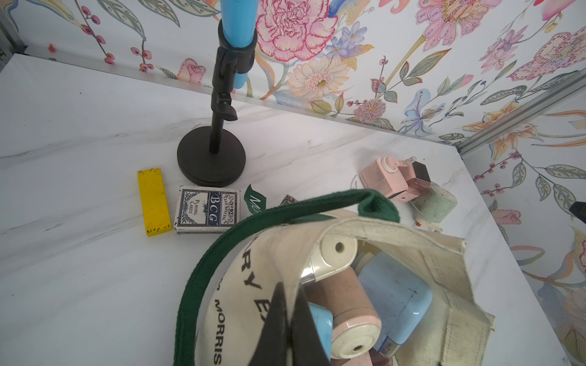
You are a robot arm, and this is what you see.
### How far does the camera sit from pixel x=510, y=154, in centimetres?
Approximately 64.8 cm.

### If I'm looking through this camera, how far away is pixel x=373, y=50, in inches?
16.4 in.

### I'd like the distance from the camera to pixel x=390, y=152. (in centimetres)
It's 56.0 cm away.

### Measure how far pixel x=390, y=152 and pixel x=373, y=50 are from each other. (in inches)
The distance is about 9.9 in.

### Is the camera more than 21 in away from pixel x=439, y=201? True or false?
False

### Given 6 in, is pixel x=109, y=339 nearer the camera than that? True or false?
False

